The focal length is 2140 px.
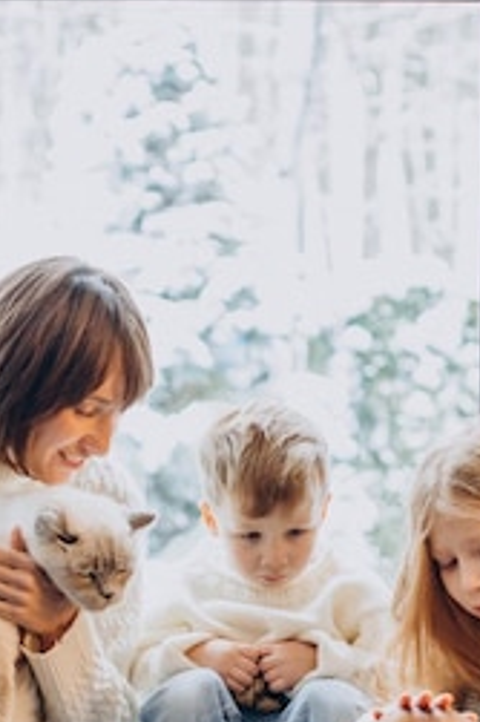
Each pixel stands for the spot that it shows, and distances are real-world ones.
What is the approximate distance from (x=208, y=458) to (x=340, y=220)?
45 cm

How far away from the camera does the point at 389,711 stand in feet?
7.07

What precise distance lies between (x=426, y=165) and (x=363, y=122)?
0.10m

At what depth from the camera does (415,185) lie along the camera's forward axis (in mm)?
2754

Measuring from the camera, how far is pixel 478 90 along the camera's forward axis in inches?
108

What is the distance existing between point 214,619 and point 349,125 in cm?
67

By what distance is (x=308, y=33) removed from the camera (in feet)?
8.97

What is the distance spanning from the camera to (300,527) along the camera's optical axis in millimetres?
2468

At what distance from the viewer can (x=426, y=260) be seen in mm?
2760

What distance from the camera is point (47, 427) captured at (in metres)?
2.33

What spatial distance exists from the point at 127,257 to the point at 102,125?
0.55ft

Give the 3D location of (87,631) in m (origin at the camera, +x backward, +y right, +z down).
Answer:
(-2.32, -0.17, 0.29)

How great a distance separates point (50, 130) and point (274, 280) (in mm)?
339

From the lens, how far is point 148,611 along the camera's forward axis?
8.33 ft

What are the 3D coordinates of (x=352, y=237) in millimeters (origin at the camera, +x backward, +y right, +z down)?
(-2761, 144, -157)

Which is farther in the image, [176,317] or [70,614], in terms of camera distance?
[176,317]

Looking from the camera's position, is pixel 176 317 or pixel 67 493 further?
pixel 176 317

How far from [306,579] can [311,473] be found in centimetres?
16

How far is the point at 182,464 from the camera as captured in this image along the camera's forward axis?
109 inches

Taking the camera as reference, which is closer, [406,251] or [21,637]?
[21,637]

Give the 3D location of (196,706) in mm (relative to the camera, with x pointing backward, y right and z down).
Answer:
(-2420, -50, 392)
